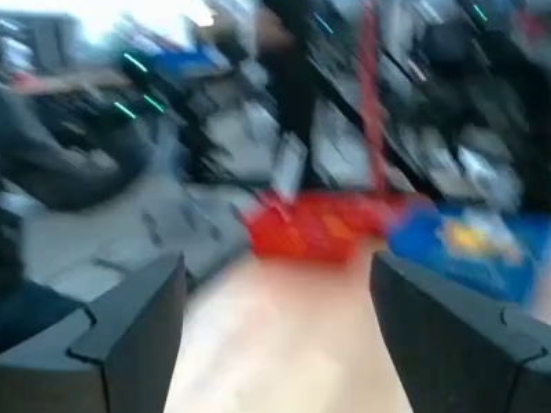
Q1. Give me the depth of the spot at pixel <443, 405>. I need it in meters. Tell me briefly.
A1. The spot at pixel <443, 405> sits 0.080 meters from the camera.

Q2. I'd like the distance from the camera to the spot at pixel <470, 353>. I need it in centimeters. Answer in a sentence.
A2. Measured from the camera, the spot at pixel <470, 353> is 7.1 centimeters away.

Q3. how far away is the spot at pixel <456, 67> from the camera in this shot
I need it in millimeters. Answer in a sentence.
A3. From the viewpoint of this photo, the spot at pixel <456, 67> is 615 millimeters away.

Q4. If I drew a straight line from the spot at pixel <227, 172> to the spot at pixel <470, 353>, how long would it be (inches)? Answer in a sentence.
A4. The real-world distance between the spot at pixel <227, 172> and the spot at pixel <470, 353> is approximately 33.9 inches.

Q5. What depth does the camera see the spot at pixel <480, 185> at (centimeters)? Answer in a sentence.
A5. Looking through the camera, the spot at pixel <480, 185> is about 74.3 centimeters away.

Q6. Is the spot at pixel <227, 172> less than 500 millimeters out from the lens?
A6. nope

